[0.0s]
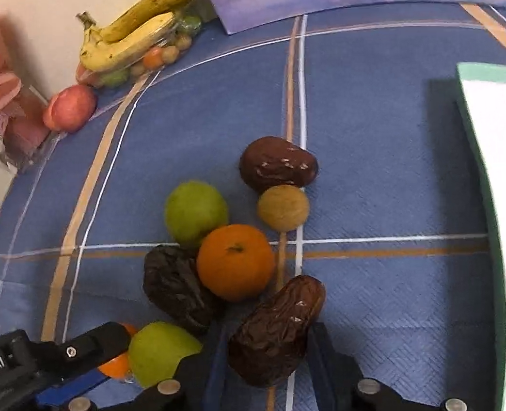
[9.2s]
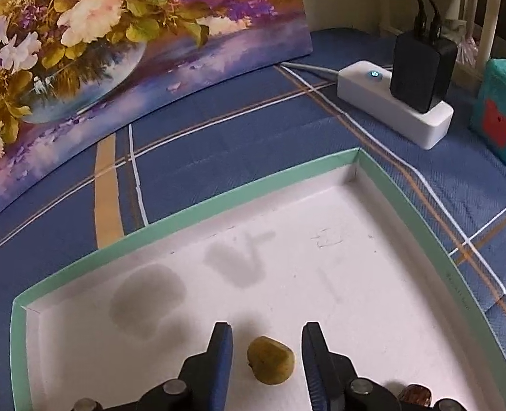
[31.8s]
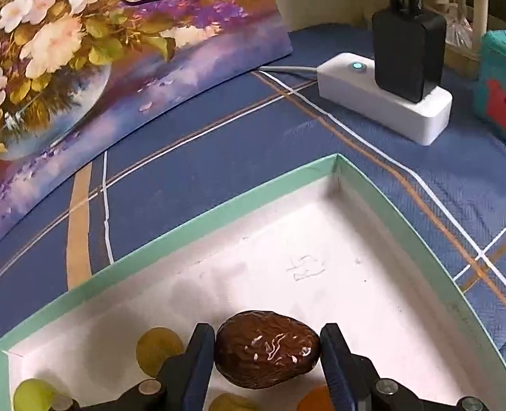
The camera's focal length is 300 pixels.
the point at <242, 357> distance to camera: 103 mm
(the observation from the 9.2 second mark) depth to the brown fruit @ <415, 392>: 109 mm
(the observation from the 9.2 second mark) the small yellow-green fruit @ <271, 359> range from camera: 130 mm
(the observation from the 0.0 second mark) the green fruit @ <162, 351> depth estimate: 122 mm
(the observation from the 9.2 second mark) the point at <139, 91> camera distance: 314 mm
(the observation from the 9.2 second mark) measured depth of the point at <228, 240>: 201 mm
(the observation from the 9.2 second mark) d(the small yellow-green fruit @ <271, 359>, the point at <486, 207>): 200 mm
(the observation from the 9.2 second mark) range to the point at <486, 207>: 183 mm
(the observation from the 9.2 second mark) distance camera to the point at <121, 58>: 284 mm
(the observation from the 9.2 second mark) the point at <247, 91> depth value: 321 mm
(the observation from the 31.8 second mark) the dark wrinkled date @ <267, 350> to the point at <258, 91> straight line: 257 mm
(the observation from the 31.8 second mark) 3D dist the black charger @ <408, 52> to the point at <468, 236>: 123 mm
